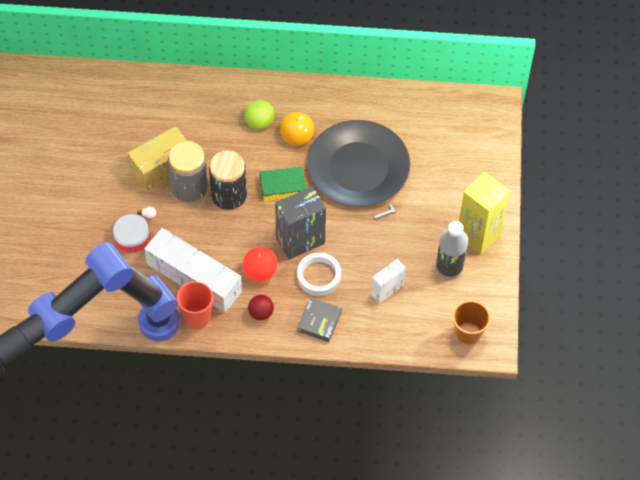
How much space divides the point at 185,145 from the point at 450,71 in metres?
0.672

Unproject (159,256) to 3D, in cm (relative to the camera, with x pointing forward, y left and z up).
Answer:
(372.0, 35.0, -3.6)

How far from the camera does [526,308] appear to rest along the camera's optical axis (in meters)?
4.591

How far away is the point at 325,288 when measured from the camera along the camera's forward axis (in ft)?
12.274

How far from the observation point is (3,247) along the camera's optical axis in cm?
381.1

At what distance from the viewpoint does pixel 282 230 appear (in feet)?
12.266

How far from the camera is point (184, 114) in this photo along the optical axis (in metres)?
3.993

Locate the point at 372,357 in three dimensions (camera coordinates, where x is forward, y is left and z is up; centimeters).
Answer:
(368.6, -11.4, -25.4)

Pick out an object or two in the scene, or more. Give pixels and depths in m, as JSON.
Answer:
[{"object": "jar", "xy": [228, 180], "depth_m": 3.756}]

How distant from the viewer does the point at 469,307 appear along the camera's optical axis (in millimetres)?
3686

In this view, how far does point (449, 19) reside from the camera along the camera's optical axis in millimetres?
5068

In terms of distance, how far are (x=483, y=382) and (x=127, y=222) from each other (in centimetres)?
116.9

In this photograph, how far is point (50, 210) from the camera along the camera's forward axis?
151.95 inches

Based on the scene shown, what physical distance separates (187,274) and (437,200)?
0.608 metres

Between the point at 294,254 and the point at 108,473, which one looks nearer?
the point at 294,254

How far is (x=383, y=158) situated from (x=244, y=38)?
42.7 centimetres

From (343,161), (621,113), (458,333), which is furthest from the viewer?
(621,113)

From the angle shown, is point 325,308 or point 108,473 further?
point 108,473
